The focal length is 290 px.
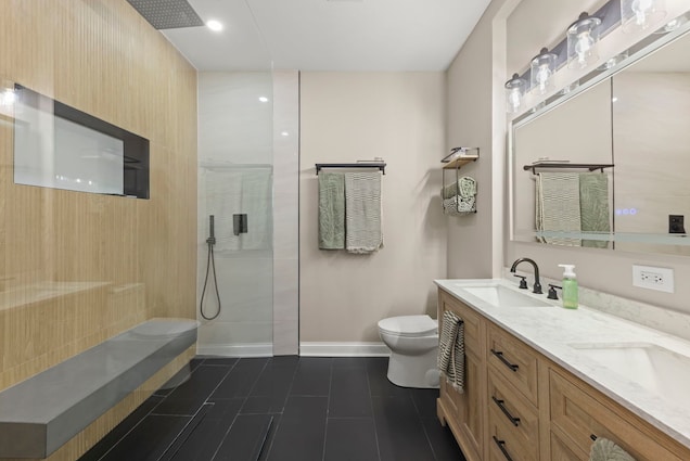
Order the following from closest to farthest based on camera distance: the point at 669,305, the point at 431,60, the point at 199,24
the point at 669,305
the point at 199,24
the point at 431,60

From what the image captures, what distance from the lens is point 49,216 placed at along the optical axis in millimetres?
1201

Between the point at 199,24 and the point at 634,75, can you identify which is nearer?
the point at 634,75

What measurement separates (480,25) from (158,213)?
2.46 meters

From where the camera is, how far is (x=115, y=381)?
1.27 m

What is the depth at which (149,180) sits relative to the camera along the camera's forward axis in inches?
63.0

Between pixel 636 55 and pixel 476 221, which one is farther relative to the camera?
pixel 476 221

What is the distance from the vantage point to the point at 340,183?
261 cm

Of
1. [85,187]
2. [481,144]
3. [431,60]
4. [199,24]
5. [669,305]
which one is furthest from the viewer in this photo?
[431,60]

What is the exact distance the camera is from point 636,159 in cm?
107

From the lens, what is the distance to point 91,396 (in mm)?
1146

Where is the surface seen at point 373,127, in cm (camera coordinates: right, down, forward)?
(27, -97, 273)

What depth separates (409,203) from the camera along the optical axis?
273 centimetres

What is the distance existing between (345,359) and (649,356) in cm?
214

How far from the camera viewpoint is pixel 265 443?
5.40 feet

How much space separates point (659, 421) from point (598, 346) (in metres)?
0.41

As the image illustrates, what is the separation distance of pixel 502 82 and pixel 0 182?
2.55m

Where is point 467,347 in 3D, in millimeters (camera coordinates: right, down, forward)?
(612, 587, 1455)

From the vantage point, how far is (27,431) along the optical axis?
965 millimetres

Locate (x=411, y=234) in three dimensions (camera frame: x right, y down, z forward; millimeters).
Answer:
(629, 40, 2738)

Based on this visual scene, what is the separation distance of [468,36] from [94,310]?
2.97m

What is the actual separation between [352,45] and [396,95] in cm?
63
